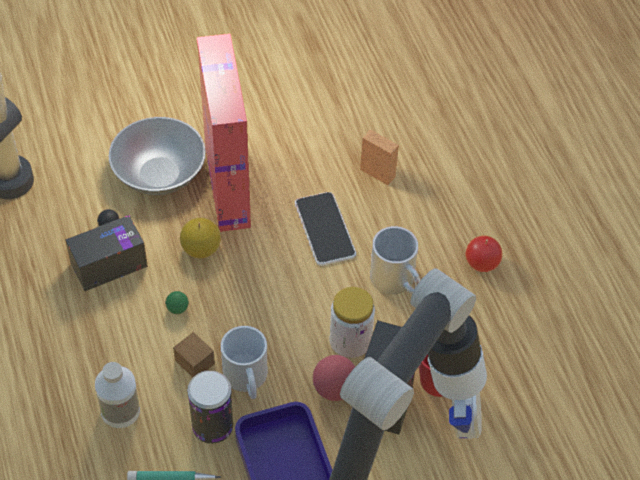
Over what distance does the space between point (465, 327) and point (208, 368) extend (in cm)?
55.0

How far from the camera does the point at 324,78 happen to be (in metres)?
2.537

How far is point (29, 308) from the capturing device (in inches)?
86.82

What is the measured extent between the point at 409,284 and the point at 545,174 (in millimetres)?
369

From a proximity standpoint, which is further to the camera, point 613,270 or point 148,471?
point 613,270

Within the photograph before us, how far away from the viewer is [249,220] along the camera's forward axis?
229.7cm

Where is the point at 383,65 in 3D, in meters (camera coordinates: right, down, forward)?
(0.125, -0.343, 2.561)

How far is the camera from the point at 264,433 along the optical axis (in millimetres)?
2071

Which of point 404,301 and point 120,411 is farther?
point 404,301

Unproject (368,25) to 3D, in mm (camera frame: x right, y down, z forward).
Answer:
(98, -433, 2626)

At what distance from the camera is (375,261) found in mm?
2191

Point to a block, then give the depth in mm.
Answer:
[194, 355], 2108 mm

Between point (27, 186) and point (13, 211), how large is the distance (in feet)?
0.170

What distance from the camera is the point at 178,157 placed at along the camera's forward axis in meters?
2.402

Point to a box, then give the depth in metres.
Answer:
(379,157), 2.337 metres

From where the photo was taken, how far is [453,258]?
2.287 meters

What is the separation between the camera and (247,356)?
7.066 feet

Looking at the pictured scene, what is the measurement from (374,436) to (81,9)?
4.605ft

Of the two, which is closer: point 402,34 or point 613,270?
point 613,270
